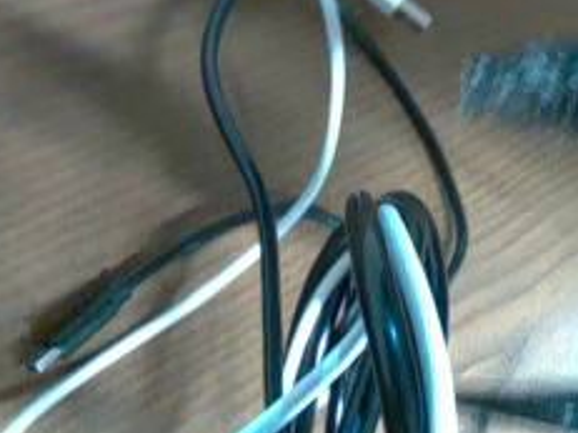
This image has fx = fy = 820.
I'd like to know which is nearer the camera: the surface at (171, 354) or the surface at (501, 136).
The surface at (171, 354)
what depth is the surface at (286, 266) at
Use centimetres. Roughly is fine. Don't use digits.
Twenty-six centimetres
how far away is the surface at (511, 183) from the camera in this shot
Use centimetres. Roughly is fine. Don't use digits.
Thirty-two centimetres
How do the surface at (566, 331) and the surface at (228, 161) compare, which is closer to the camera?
The surface at (228, 161)
